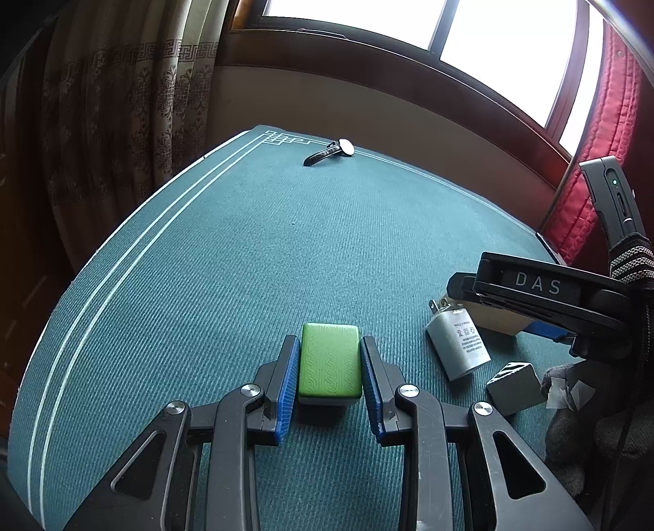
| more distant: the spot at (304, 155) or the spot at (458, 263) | The spot at (304, 155) |
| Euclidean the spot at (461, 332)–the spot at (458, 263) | 115mm |
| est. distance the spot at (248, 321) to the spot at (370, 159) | 350mm |
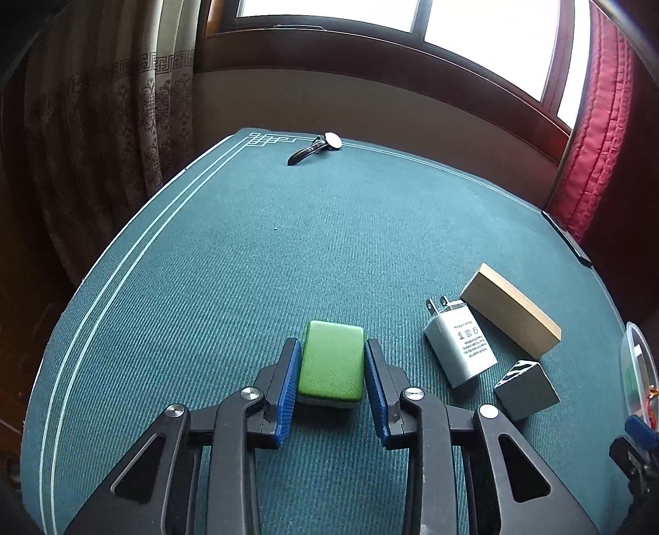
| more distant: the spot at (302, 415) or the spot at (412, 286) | The spot at (412, 286) |
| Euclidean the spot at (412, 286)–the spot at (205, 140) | 661mm |
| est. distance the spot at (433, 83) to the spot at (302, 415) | 660mm |
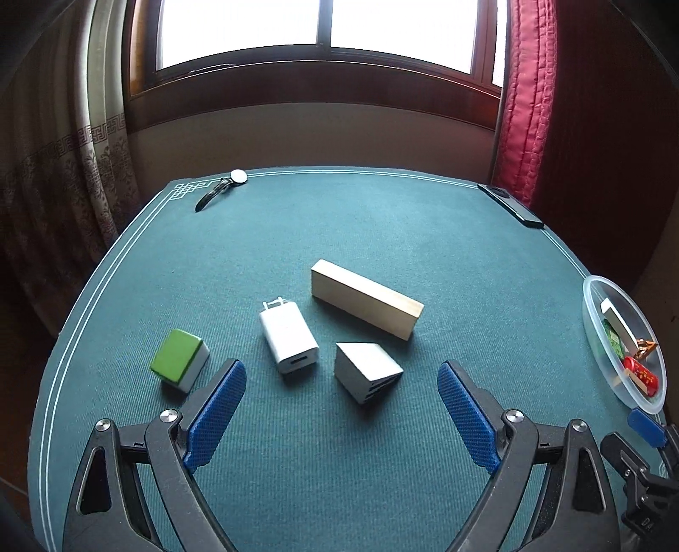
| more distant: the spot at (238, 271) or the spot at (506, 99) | The spot at (506, 99) |
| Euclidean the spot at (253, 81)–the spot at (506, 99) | 622mm |
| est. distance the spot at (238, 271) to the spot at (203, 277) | 37mm |
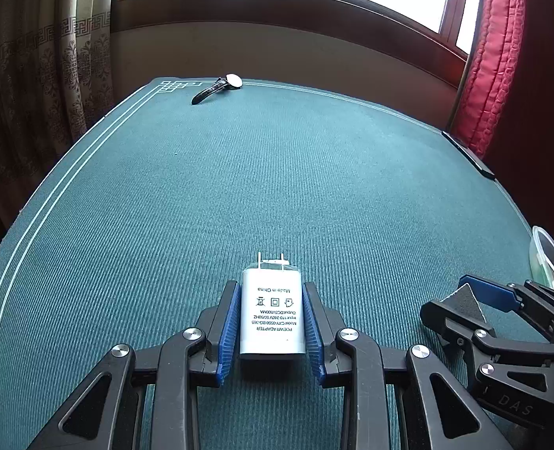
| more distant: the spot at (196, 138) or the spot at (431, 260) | The spot at (196, 138) |
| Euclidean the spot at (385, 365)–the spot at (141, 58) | 754mm |
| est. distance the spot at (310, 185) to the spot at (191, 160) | 107mm |
